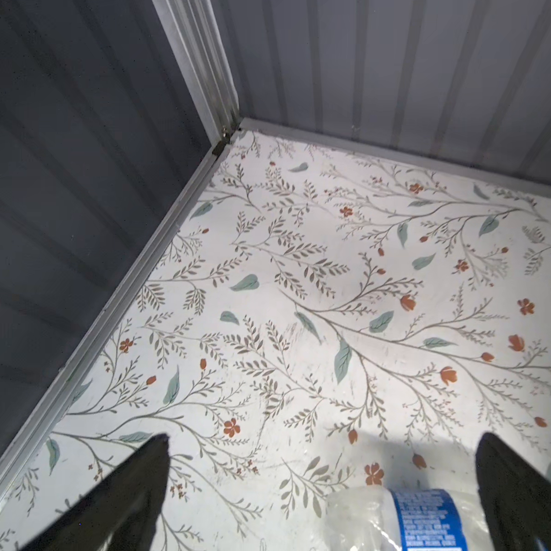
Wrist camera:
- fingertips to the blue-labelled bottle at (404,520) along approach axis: 5 cm.
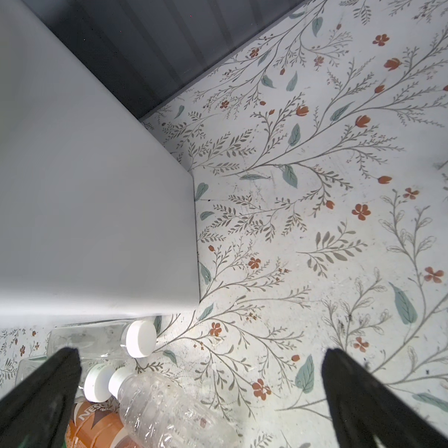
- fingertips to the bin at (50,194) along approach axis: 10 cm.
